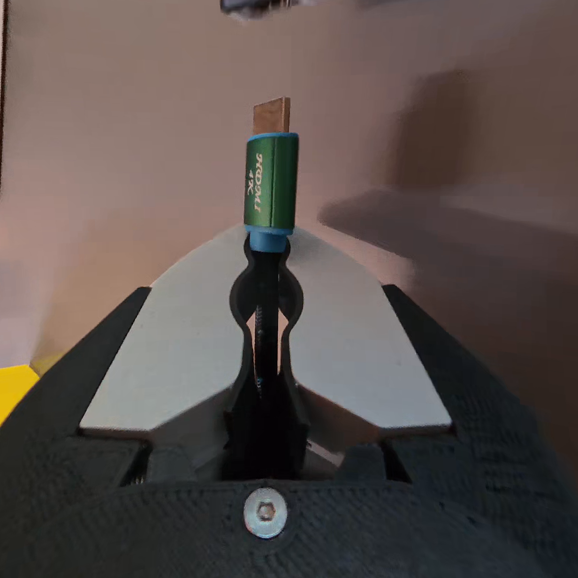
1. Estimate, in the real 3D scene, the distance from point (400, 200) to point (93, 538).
12.0 centimetres
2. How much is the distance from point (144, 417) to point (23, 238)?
36.5 centimetres
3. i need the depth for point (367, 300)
9.2 centimetres
